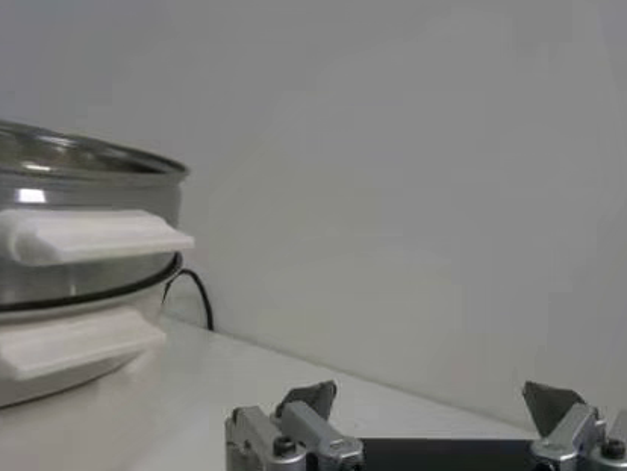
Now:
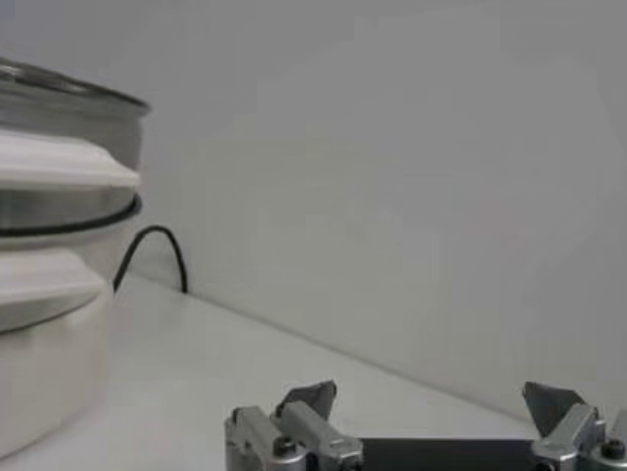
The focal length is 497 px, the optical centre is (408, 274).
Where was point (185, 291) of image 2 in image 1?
[211, 328]
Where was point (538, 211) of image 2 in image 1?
[542, 235]
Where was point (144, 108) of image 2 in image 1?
[184, 172]
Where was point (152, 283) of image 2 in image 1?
[181, 324]
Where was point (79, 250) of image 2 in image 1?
[138, 307]
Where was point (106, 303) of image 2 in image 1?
[154, 350]
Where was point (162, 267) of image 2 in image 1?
[189, 307]
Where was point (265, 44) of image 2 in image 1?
[277, 94]
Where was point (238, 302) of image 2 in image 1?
[262, 336]
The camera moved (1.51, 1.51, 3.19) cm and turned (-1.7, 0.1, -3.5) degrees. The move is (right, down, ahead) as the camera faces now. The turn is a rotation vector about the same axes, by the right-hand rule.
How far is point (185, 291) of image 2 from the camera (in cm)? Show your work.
In image 1: (211, 328)
Lens distortion: small
Corrected for the turn = (211, 328) rotated by (1.7, -0.1, 3.5) degrees = (208, 301)
Shift in x = 208 - 185 = 23 px
Pixels from centre = 208 - 408 = -200 px
Depth = (focal length × move right - pixels from centre × move ahead) / shift = (497 × 1.51 - (-200) × 3.19) / 23 = (750.47 - (-638)) / 23 = 1388.47 / 23 = 60.4 cm
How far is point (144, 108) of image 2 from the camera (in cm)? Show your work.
In image 1: (184, 172)
Lens distortion: small
Corrected for the turn = (184, 172) rotated by (1.7, -0.1, 3.5) degrees = (189, 143)
Shift in x = 189 - 144 = 45 px
Pixels from centre = 189 - 408 = -219 px
Depth = (focal length × move right - pixels from centre × move ahead) / shift = (497 × 1.51 - (-219) × 3.19) / 45 = (750.47 - (-698.61)) / 45 = 1449.08 / 45 = 32.2 cm
